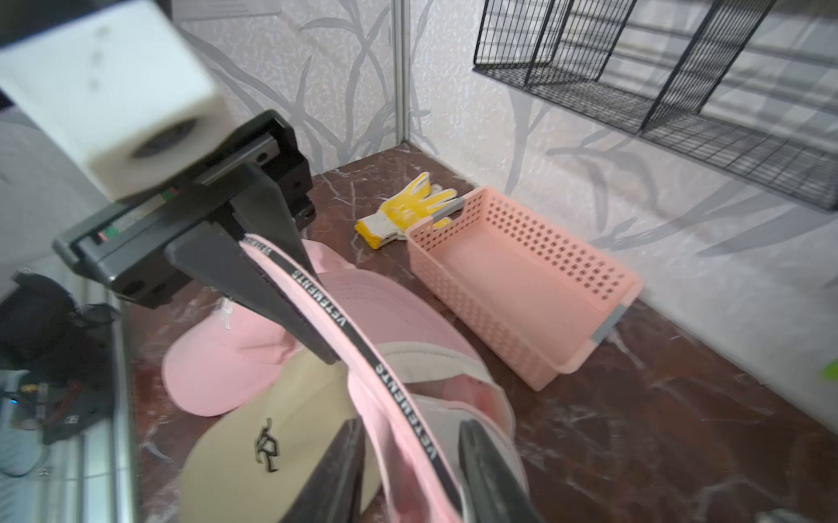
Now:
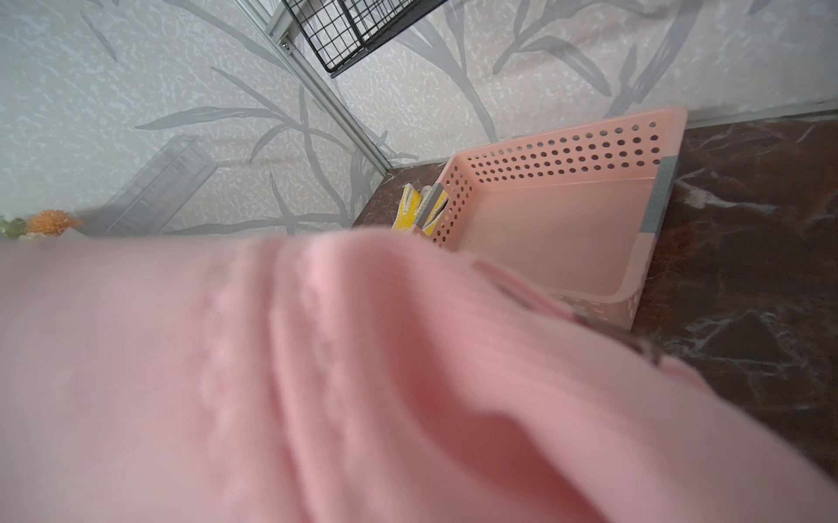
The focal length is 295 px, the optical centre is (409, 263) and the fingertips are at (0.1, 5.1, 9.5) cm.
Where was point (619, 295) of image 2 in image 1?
[563, 368]
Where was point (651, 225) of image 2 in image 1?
[597, 340]
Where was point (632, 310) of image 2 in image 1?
[550, 379]
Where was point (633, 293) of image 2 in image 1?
[570, 372]
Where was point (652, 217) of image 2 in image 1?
[599, 335]
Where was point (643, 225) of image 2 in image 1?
[592, 336]
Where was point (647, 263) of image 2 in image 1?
[584, 360]
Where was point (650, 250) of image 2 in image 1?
[589, 354]
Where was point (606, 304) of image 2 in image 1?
[550, 368]
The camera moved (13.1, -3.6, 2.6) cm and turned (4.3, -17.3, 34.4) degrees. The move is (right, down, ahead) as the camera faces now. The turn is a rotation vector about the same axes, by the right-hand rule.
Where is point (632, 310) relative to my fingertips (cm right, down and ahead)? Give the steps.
Match in image 1: (550, 379)
Lens distortion: small
With the camera's turn undone = (550, 379) rotated by (-4.3, 17.3, -34.4) degrees = (750, 277)
Disparity in x = 750 − 632 = 118 px
Pixels from centre = 750 − 409 = 341 px
Depth = (focal length × move right − pixels from centre × move ahead) / disparity = (295 × 13.1 − 341 × 2.6) / 118 = (3864.5 − 886.6) / 118 = 2977.9 / 118 = 25.2 cm
Right of the camera ≈ 19.1 cm
Down from the camera ≈ 3.8 cm
From the fingertips = (right, down, depth) − fingertips = (19.1, 3.8, 25.2) − (0.1, 5.1, 9.5) = (19.0, -1.3, 15.7) cm
If I closed now, would that point be between the fingertips? no
